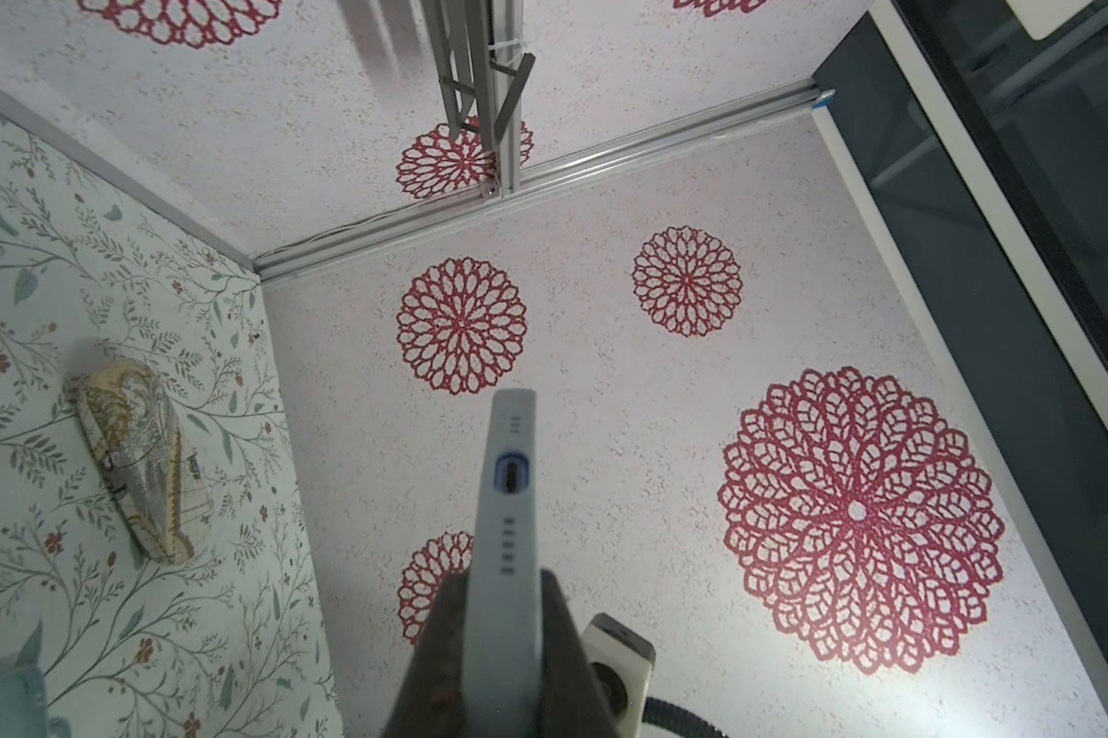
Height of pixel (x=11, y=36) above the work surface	2.2 centimetres
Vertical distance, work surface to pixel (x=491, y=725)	28.4 centimetres
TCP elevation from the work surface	28.6 centimetres
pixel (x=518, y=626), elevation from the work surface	29.0 centimetres
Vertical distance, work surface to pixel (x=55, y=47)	3.9 centimetres
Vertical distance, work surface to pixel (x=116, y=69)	5.8 centimetres
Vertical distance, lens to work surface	29.8 centimetres
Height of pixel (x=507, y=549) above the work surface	29.1 centimetres
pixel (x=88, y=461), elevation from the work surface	0.0 centimetres
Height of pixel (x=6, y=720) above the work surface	0.0 centimetres
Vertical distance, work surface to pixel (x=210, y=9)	15.6 centimetres
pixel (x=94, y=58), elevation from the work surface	5.3 centimetres
